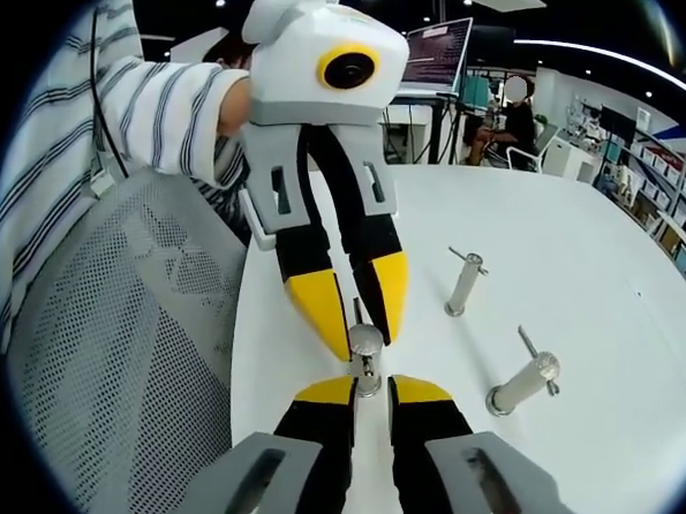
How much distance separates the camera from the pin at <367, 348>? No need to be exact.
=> 0.11 meters
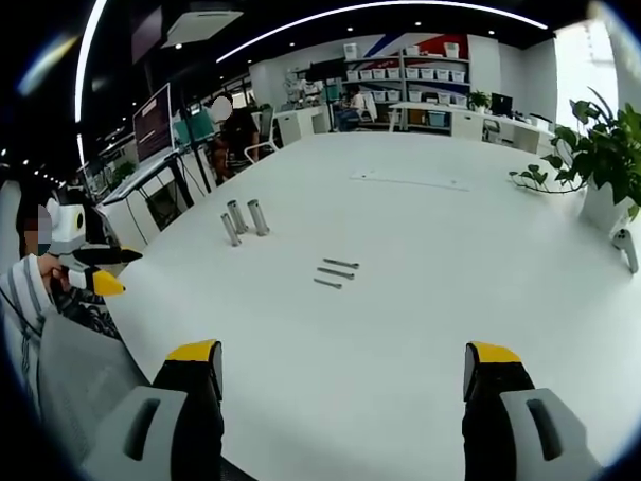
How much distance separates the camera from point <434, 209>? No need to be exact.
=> 0.37 meters
